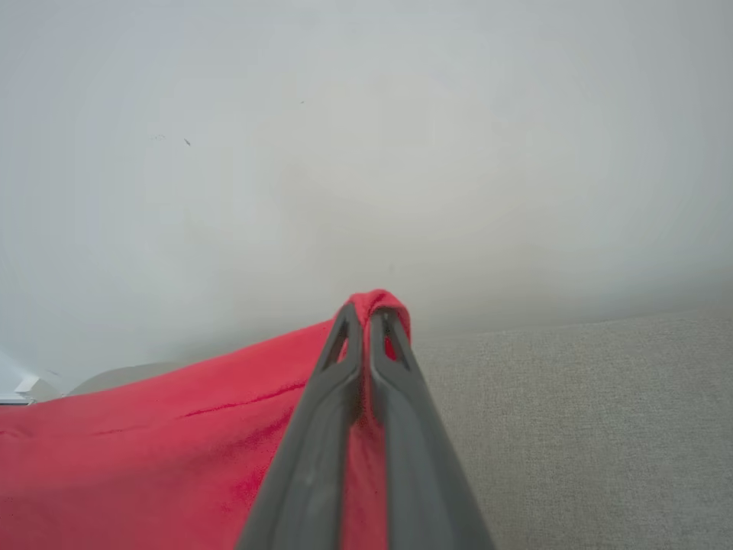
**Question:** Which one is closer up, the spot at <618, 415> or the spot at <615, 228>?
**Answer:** The spot at <618, 415> is nearer.

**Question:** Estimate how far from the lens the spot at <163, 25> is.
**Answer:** Somewhere near 41.5 centimeters.

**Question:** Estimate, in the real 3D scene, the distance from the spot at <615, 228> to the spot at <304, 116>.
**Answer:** I'd say 38.4 centimeters.

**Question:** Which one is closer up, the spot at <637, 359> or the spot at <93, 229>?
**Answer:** The spot at <637, 359> is closer.

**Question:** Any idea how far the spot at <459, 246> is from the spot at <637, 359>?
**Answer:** About 24.7 centimeters apart.

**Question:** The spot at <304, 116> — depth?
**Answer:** It's about 44.2 centimeters away.

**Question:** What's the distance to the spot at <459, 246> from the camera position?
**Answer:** 49.7 centimeters.

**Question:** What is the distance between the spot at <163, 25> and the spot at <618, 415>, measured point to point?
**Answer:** About 56.6 centimeters.

